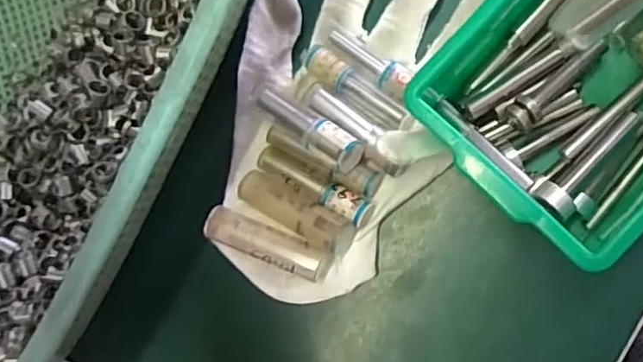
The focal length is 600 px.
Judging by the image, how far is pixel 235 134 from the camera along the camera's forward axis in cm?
29.8

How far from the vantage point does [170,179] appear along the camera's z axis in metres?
0.304

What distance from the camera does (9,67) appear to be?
33.3 cm

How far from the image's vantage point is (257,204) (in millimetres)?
289

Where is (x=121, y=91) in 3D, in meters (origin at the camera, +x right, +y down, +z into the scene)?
(-0.089, -0.041, 0.287)

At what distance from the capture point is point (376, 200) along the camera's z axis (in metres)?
0.277

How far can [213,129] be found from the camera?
0.300 meters

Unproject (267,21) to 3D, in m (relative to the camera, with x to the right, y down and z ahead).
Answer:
(-0.024, -0.076, 0.291)

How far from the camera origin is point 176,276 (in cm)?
30.3

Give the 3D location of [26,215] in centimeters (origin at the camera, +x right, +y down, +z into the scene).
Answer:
(-13.8, 1.6, 30.6)

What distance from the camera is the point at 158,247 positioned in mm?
305

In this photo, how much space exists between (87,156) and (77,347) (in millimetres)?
93

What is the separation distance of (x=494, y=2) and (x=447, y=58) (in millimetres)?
27

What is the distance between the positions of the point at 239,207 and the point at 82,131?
79mm

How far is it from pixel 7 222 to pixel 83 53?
0.088 meters

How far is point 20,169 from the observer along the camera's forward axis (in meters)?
0.310
